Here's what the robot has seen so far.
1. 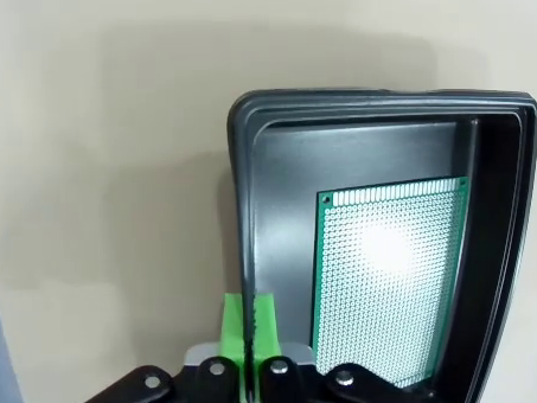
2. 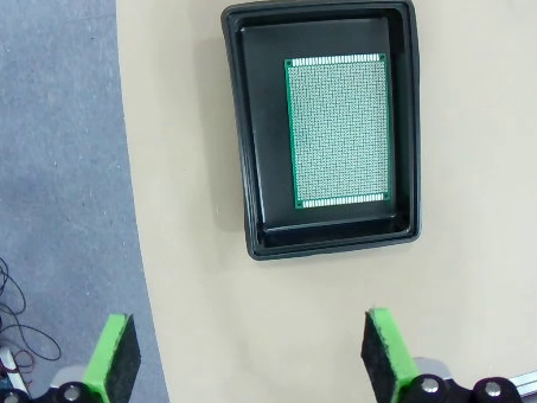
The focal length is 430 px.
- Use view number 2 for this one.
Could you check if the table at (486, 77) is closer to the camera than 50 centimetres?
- Yep.
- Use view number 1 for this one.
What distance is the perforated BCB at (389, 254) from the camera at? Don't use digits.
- Seventeen centimetres.
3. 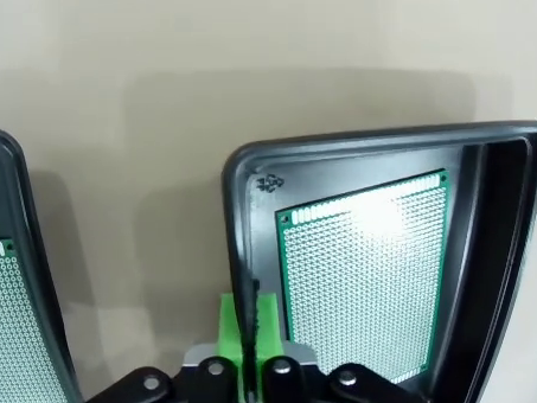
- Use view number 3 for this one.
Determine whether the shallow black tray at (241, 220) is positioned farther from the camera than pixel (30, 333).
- Nope.
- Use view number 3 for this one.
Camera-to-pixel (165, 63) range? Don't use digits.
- Thirteen centimetres.
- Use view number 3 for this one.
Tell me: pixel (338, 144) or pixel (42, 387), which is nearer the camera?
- Pixel (338, 144).
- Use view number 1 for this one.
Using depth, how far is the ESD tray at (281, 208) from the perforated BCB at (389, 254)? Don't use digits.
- Five centimetres.
